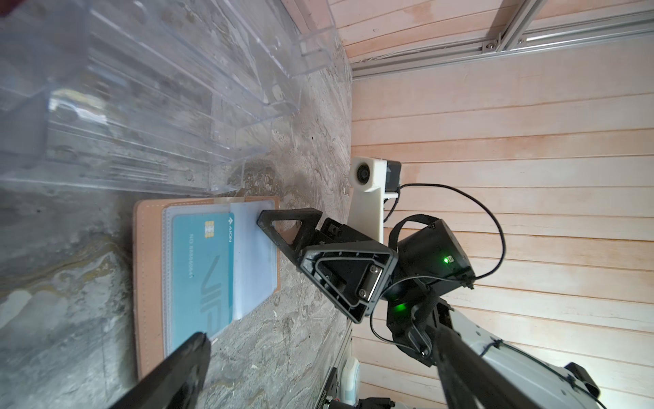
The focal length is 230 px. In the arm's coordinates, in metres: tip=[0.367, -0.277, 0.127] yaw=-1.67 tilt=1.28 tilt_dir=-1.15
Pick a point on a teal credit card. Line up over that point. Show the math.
Teal credit card: at (203, 233)
Spot straight below the gripper: (149, 308)
Offset right in the image ≈ 0.036 m
Offset up in the image ≈ 0.037 m
Image right, in the arm's axes = (cos(yaw), sin(yaw)) = (cos(-1.67), sin(-1.67)) = (-0.099, -0.995)
Image up, in the arm's axes = (-sin(yaw), cos(yaw)) = (0.995, -0.099)
Move = offset right * image right + offset up * image up = 0.036 * (-0.099, -0.995) + 0.037 * (0.995, -0.099) = (0.033, -0.039) m
New position = tip + move = (0.367, -0.277) + (0.033, -0.039) = (0.400, -0.316) m
Length of the move = sqrt(0.033^2 + (-0.039)^2) = 0.051 m
Lined up before the move (within 0.02 m)? 0.051 >= 0.02, so no
